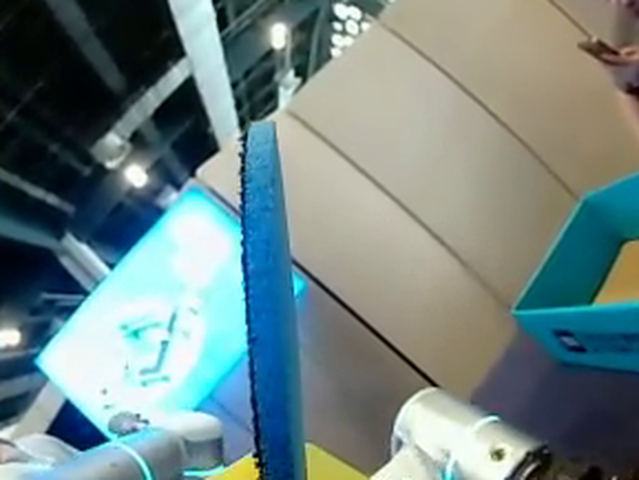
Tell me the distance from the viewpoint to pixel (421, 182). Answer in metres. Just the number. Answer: 2.38
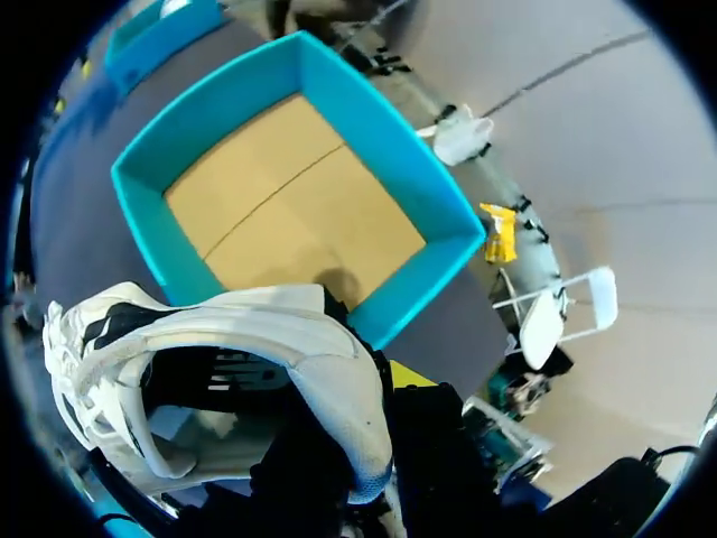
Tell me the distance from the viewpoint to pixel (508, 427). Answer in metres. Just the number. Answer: 0.92
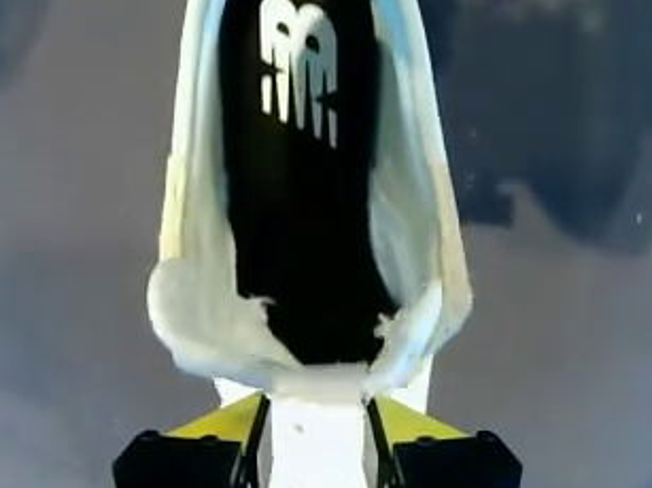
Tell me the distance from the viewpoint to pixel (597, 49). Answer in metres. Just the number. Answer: 0.19
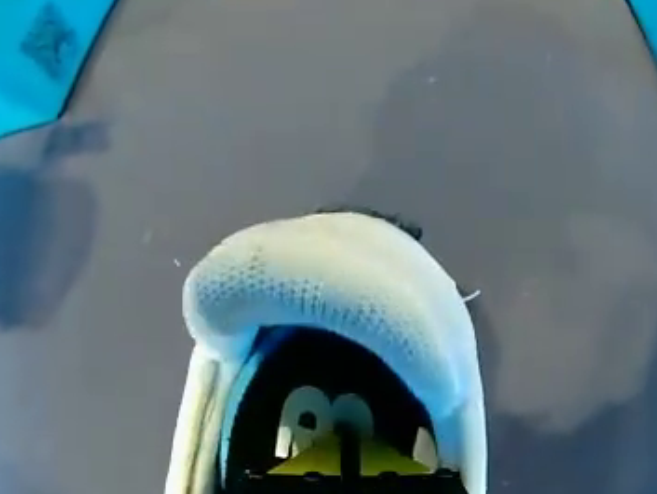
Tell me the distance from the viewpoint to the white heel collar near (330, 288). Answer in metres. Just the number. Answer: 0.08
